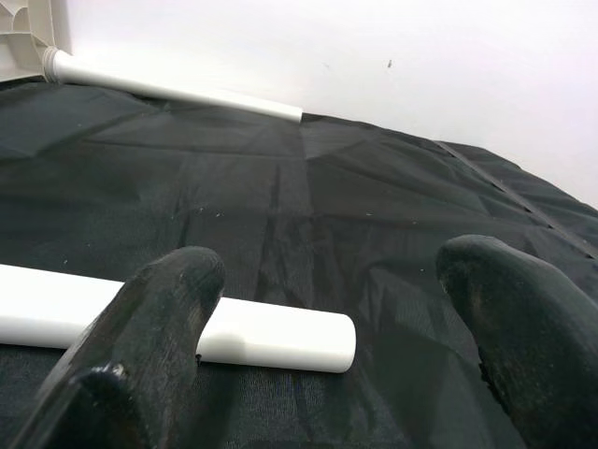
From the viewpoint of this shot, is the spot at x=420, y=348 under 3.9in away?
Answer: no
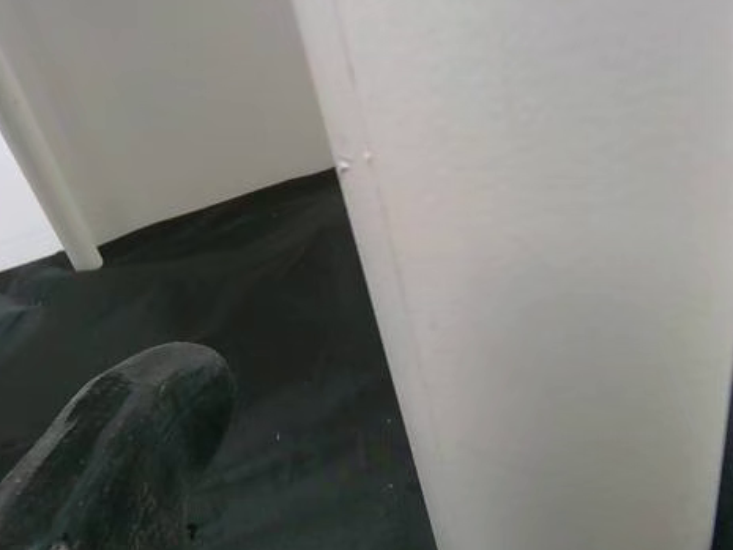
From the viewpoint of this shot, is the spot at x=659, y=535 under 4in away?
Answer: yes
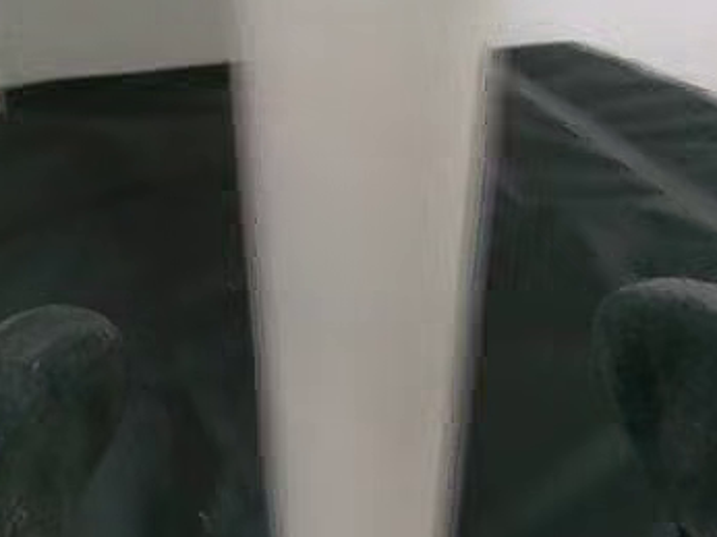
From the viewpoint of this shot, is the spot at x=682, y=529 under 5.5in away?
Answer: yes
